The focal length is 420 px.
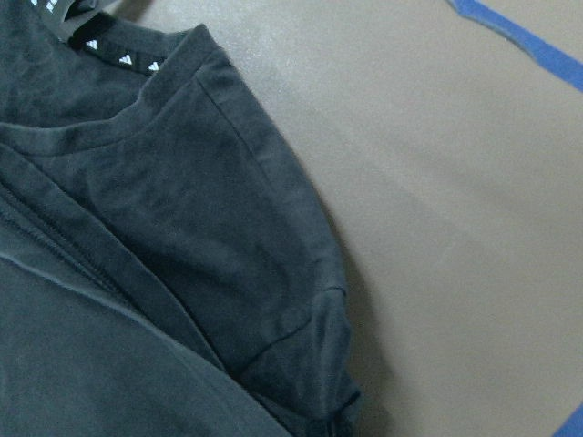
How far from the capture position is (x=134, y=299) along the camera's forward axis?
0.207 meters

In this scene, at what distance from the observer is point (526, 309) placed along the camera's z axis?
175 mm

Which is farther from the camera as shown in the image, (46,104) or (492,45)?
(46,104)

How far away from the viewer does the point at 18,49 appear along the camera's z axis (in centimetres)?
24.5

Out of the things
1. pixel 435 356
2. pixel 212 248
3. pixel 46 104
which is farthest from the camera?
pixel 46 104

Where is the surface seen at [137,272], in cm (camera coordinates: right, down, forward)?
(-7.7, 2.8, 20.9)

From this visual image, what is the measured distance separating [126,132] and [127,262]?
0.228ft

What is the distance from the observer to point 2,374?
0.662 ft

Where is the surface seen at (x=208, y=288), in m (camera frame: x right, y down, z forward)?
(-0.041, 0.034, 0.202)

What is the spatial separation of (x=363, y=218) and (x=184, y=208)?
0.090m

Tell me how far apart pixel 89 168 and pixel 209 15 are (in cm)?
10.4

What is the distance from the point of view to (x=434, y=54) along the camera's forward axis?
19.4cm

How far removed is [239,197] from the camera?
20.8 centimetres

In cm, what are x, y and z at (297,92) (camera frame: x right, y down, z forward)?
(0.2, -6.2, 20.8)

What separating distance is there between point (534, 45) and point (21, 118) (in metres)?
0.265

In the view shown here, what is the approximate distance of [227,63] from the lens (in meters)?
0.216

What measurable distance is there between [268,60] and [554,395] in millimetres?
197

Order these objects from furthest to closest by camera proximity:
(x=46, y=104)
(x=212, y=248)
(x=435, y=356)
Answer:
(x=46, y=104)
(x=212, y=248)
(x=435, y=356)

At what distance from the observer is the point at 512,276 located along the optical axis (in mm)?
178

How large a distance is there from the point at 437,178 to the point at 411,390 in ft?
0.306

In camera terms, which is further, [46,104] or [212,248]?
[46,104]

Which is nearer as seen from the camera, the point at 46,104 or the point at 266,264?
the point at 266,264

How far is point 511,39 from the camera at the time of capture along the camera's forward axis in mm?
187
